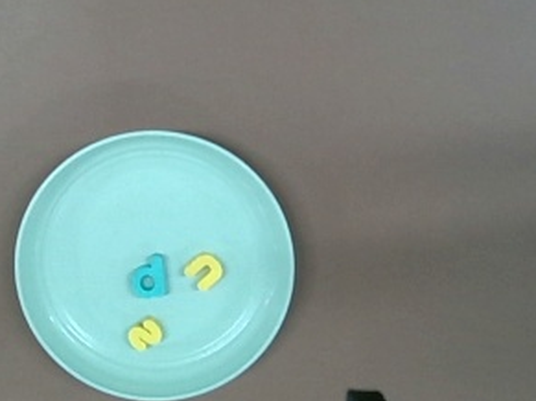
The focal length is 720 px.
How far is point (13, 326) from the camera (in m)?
0.540
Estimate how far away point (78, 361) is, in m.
0.521
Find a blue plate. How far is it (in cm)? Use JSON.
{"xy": [140, 203], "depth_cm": 52.0}
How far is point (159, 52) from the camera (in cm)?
51.1
